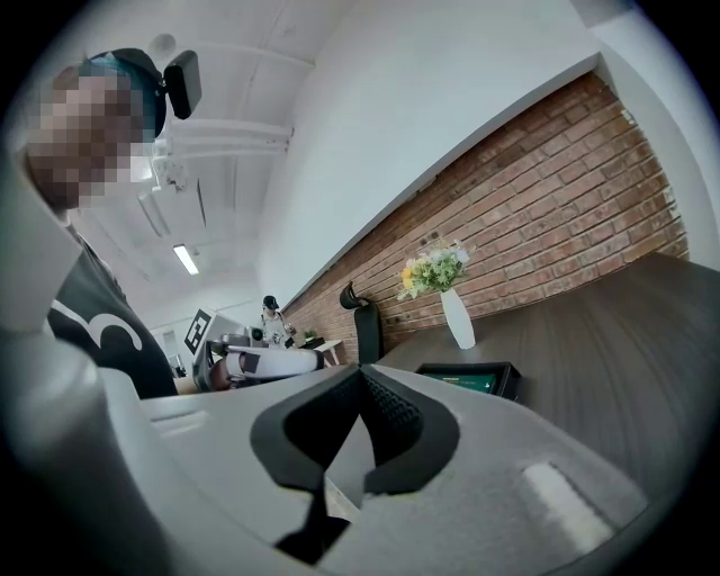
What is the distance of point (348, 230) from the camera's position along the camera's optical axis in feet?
3.363

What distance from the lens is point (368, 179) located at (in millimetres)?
809

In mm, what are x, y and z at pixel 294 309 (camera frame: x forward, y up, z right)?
(2670, -420, -1096)

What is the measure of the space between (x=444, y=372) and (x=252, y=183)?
2766 millimetres

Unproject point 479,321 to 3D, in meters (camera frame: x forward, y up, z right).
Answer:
(0.643, -0.160, 0.515)

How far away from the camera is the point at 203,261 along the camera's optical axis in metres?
2.859

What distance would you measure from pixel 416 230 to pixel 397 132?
18.89 inches

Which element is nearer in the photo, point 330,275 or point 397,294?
point 397,294

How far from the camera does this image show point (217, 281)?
3.389m

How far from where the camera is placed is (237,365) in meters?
0.140

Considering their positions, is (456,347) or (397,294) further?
(397,294)

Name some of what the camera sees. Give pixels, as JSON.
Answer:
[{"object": "container", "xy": [510, 380]}]

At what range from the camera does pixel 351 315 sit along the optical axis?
4.792 ft

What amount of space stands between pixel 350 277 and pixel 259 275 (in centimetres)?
334.5

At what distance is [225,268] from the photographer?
3549mm

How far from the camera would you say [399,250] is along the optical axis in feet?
3.062

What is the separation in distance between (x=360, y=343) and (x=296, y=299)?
5.219ft

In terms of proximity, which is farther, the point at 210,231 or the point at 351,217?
the point at 210,231
